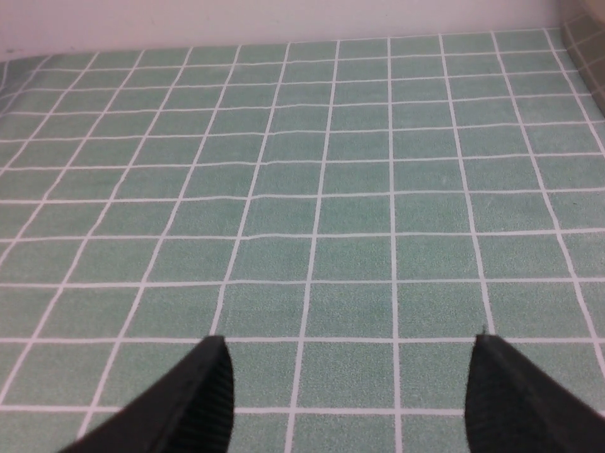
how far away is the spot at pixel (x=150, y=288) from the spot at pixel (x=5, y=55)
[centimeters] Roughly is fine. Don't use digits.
thirty-eight centimetres

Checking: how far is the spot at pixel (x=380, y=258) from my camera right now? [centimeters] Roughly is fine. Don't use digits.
thirty-three centimetres

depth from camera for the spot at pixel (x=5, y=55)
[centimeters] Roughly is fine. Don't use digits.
fifty-eight centimetres

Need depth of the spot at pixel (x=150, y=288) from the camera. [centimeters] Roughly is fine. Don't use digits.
thirty-three centimetres

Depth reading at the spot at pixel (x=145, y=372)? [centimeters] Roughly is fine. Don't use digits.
twenty-eight centimetres

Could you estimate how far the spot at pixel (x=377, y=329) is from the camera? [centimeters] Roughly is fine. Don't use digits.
twenty-nine centimetres

